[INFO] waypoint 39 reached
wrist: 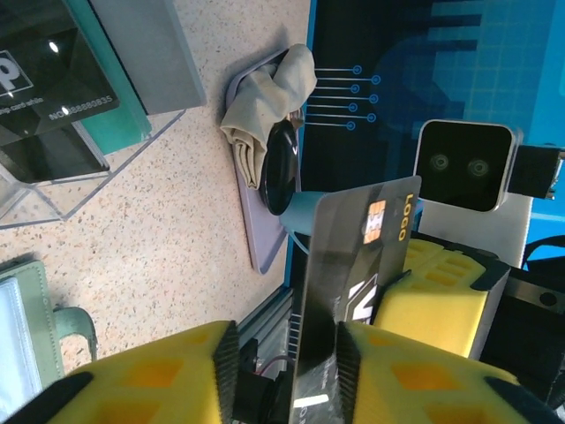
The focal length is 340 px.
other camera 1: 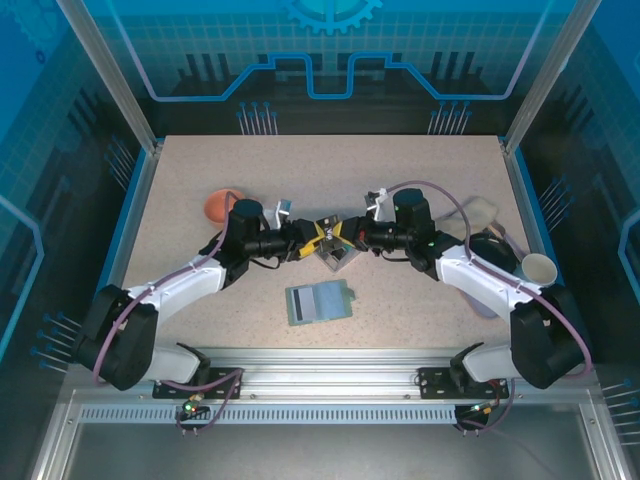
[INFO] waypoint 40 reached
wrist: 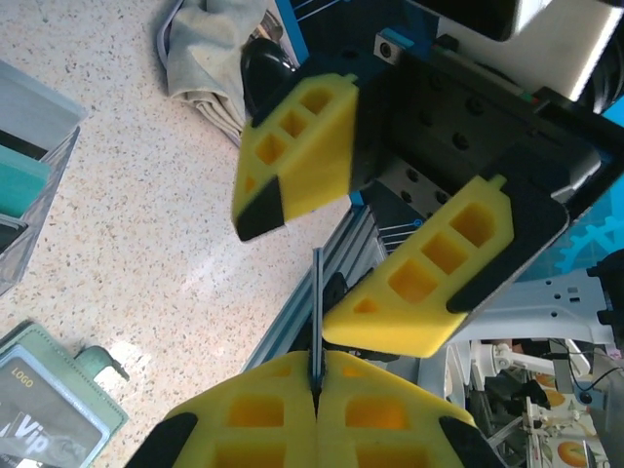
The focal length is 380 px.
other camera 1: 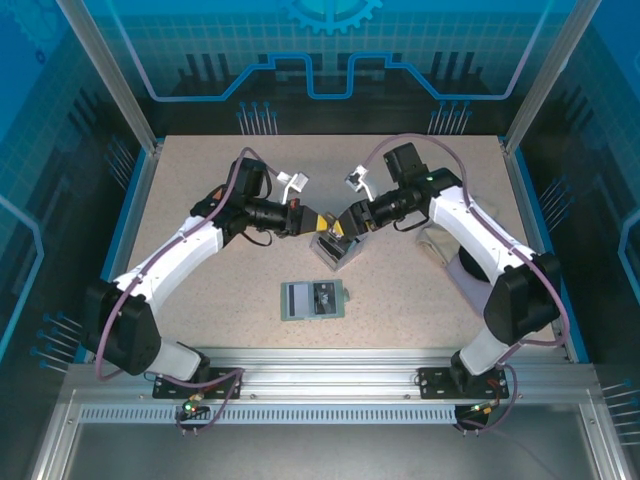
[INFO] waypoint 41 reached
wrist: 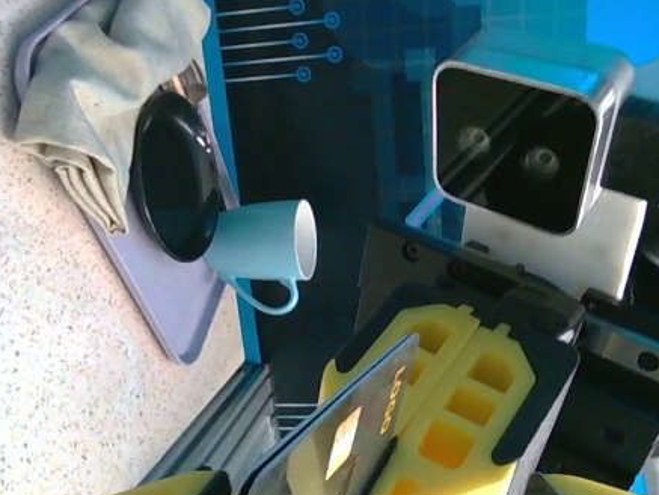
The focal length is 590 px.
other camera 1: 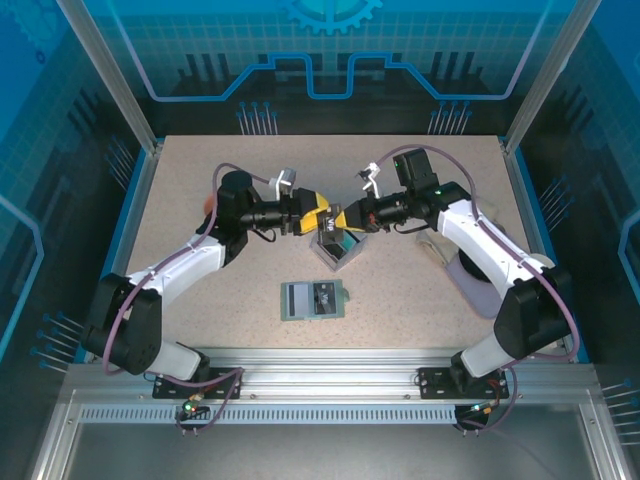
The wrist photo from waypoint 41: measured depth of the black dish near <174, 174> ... 538 millimeters.
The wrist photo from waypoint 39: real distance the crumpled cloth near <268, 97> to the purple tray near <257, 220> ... 184 millimeters.
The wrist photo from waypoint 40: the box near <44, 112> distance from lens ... 210 millimeters.
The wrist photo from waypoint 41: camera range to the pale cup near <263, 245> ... 588 millimeters.
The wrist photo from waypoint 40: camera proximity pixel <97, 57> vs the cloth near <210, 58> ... Pixel <97, 57>.
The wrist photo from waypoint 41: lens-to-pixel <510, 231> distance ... 175 millimeters.
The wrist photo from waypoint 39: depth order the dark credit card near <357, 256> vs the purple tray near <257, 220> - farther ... The purple tray.
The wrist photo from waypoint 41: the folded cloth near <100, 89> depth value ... 394 millimeters.
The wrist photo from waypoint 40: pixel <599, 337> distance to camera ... 351 millimeters.
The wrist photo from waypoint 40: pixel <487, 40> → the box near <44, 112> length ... 225 millimeters.
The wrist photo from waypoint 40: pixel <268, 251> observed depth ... 484 millimeters.
